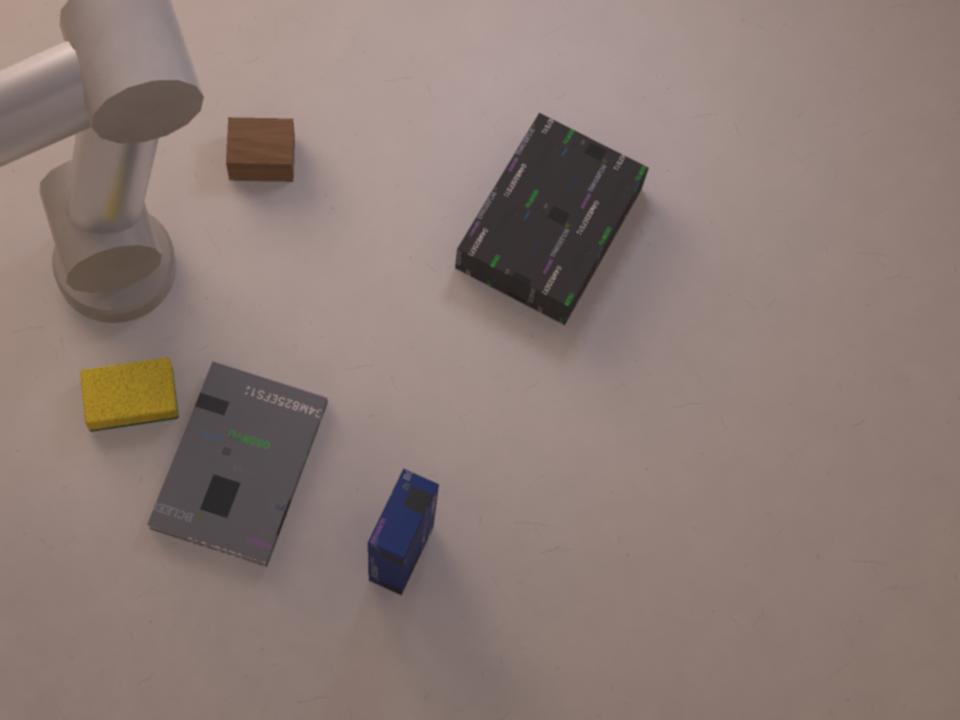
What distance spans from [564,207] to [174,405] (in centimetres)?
51.5

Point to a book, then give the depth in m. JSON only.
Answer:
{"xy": [238, 464], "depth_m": 1.871}

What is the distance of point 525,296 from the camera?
195.7 centimetres

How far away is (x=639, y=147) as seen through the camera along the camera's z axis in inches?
81.26

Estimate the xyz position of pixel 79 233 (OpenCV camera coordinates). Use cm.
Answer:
(-43.7, -13.8, 178.9)

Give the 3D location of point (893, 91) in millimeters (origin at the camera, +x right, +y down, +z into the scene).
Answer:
(533, -346, 2114)

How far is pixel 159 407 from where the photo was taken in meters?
1.876

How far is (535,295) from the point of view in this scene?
76.35 inches

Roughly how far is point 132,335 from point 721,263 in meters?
0.717

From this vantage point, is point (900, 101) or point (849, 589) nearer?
point (849, 589)

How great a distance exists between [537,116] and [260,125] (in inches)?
13.27

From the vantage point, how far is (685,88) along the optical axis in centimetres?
209.8

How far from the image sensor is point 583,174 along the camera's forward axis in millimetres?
1979

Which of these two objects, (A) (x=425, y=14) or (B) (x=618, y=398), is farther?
(A) (x=425, y=14)

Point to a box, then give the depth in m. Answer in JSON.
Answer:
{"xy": [551, 218], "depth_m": 1.956}

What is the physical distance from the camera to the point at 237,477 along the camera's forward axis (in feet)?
6.120

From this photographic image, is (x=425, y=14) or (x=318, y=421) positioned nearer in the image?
(x=318, y=421)

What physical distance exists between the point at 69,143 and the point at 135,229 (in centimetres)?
28.0

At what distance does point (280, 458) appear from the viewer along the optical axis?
73.86 inches
